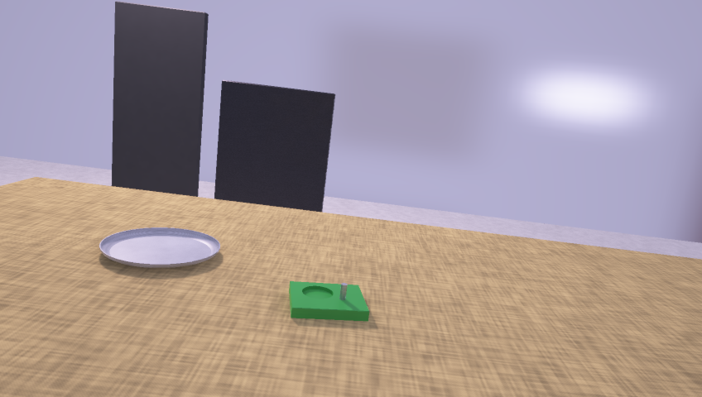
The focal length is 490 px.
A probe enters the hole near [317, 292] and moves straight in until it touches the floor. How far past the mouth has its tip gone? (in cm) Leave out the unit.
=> 0.4
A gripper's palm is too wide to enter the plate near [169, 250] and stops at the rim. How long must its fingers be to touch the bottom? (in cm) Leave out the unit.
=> 0.8
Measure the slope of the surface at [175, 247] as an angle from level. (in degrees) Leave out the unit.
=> 0
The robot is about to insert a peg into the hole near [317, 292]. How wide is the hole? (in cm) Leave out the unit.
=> 3.2
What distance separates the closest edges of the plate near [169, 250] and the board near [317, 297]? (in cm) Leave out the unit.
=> 10.9
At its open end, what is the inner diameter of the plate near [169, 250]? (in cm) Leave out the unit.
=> 13.3
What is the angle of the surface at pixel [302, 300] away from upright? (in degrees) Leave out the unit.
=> 88
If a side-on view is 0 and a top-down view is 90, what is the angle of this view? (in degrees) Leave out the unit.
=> 12
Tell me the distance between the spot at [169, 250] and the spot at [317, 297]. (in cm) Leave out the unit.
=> 21.1
